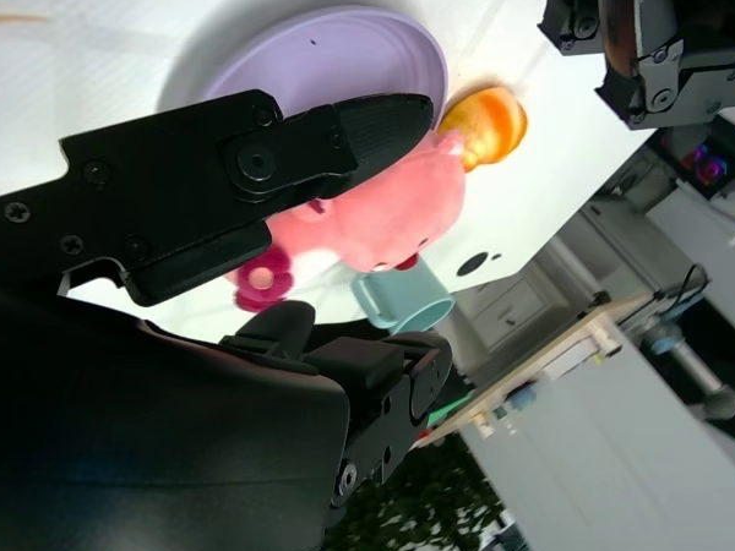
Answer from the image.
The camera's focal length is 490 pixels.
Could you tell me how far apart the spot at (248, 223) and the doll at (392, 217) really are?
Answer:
0.23 m.
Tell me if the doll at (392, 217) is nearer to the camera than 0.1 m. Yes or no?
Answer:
No.
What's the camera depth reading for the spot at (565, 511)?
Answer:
2.48 m.
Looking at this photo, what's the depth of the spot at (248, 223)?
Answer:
0.09 m.
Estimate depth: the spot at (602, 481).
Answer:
2.33 m.
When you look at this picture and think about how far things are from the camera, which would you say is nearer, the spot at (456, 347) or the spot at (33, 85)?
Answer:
The spot at (33, 85).
